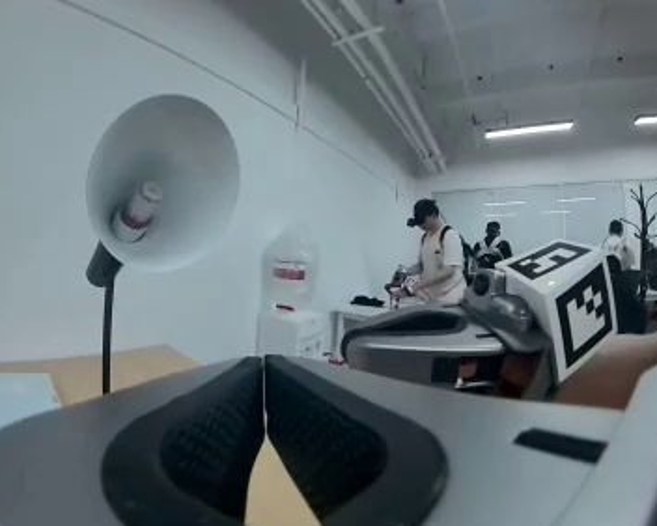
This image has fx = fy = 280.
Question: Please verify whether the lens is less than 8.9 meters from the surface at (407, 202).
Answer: yes

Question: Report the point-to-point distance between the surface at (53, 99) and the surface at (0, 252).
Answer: about 0.59 meters

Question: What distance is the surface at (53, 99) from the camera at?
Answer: about 0.58 meters

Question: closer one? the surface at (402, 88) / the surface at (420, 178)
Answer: the surface at (402, 88)

